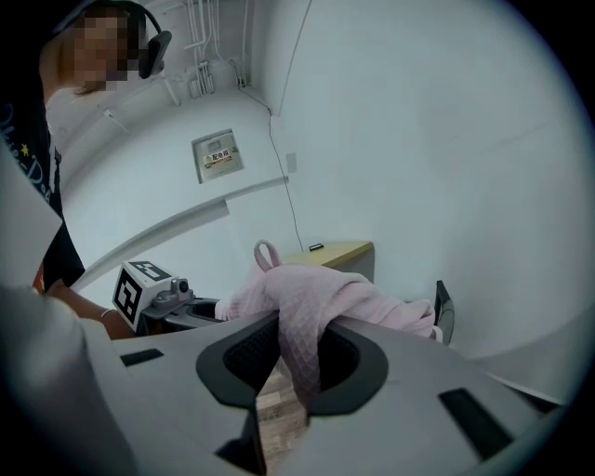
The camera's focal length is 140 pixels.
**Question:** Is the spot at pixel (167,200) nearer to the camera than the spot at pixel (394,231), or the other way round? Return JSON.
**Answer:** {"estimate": "spot at pixel (394,231)"}

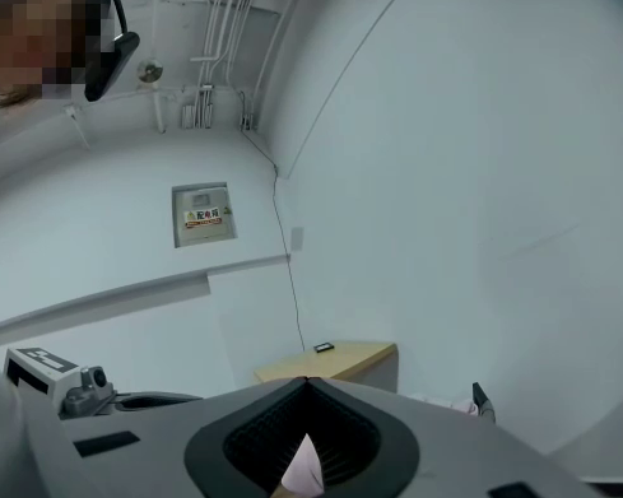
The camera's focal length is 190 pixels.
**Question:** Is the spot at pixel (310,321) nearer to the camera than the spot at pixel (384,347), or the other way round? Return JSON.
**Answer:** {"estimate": "spot at pixel (384,347)"}

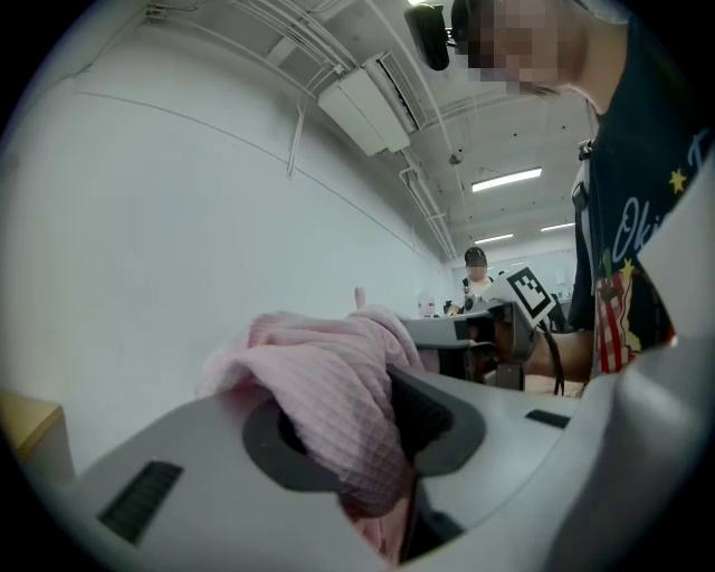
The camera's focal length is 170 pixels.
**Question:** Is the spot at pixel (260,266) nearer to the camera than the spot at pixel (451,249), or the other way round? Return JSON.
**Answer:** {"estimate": "spot at pixel (260,266)"}

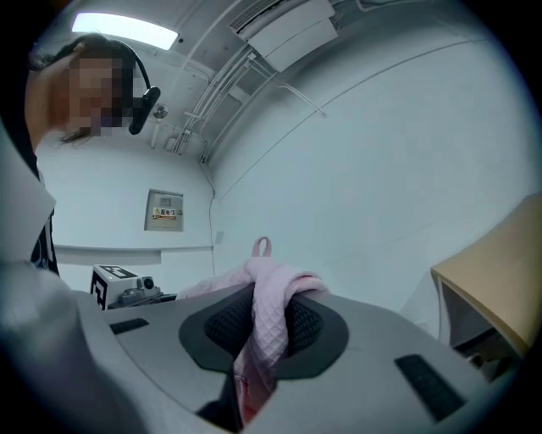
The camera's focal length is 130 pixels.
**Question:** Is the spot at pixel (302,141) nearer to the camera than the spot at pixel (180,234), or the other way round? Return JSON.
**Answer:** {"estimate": "spot at pixel (302,141)"}

